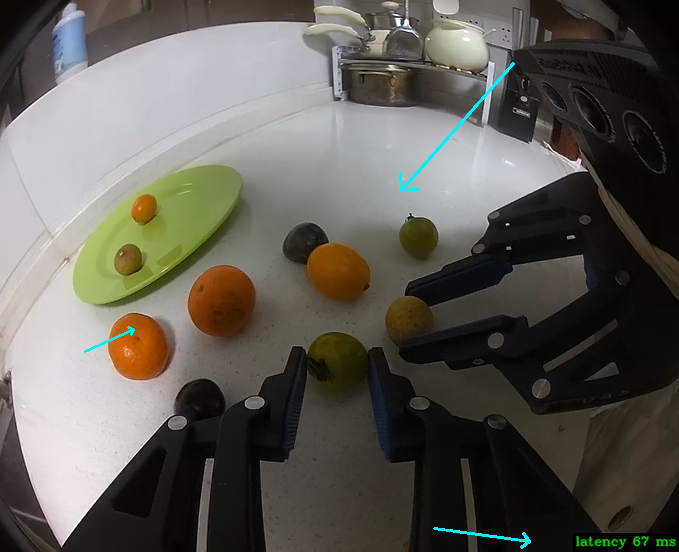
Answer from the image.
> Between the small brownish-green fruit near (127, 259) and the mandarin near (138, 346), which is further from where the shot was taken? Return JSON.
{"estimate": "small brownish-green fruit"}
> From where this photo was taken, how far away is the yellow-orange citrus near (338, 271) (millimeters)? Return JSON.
{"estimate_mm": 137}
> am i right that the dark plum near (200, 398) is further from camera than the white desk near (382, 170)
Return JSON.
{"estimate": false}
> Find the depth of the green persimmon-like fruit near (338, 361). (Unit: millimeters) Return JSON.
{"estimate_mm": 105}
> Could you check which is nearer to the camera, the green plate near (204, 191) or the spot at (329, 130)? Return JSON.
{"estimate": "green plate near (204, 191)"}
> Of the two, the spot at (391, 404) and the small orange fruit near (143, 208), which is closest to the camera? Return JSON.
{"estimate": "spot at (391, 404)"}
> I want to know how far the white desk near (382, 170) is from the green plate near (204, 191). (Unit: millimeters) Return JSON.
{"estimate_mm": 199}
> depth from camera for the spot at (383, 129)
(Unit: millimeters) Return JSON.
{"estimate_mm": 380}
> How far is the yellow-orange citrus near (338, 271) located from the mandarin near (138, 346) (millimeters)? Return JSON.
{"estimate_mm": 118}
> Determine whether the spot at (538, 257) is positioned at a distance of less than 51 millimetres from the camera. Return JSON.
{"estimate": false}
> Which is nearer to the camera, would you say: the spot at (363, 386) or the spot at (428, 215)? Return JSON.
{"estimate": "spot at (363, 386)"}
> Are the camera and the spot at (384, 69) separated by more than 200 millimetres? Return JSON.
{"estimate": true}
